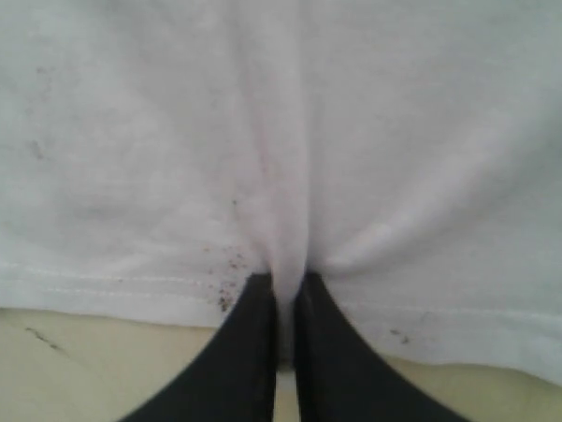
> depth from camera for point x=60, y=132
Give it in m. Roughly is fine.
roughly 0.11 meters
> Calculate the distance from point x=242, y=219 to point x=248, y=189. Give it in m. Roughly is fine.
roughly 0.01 meters
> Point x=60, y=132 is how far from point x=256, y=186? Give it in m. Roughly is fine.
roughly 0.05 meters
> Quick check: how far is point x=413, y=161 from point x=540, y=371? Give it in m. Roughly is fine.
roughly 0.07 meters
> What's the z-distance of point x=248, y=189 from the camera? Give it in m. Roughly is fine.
roughly 0.11 meters
